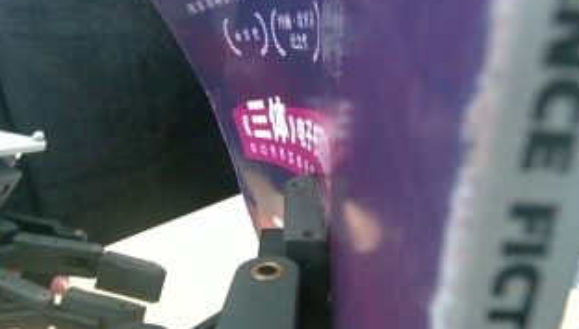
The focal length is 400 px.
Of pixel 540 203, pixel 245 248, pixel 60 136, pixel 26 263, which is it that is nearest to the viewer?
pixel 540 203

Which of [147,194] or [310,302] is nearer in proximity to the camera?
[310,302]

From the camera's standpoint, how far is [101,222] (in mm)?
1244

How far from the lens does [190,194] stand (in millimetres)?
1425

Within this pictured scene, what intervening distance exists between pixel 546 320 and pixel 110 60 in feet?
4.118

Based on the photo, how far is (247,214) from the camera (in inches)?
23.13

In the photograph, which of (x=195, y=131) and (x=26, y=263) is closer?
(x=26, y=263)

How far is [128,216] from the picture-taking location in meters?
1.297

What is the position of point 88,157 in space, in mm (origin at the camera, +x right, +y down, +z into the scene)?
(-576, -20, 1173)

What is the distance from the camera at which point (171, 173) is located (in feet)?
4.437

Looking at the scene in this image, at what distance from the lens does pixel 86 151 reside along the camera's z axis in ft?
3.820

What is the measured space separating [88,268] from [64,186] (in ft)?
3.397

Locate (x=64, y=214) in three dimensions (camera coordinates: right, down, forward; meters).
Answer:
(-0.649, 0.145, 1.172)

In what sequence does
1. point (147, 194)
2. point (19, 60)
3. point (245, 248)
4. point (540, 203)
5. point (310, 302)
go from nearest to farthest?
point (540, 203)
point (310, 302)
point (245, 248)
point (19, 60)
point (147, 194)

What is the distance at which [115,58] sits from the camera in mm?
1149

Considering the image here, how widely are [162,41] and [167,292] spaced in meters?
0.962

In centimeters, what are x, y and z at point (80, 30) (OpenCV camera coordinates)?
(-54.5, -34.9, 108.2)

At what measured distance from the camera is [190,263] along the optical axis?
482 millimetres

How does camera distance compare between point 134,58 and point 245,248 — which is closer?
point 245,248

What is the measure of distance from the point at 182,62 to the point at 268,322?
1.298m

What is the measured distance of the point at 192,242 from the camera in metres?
0.523

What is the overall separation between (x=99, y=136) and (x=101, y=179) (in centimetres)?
12.9

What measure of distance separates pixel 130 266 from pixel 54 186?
3.460 ft
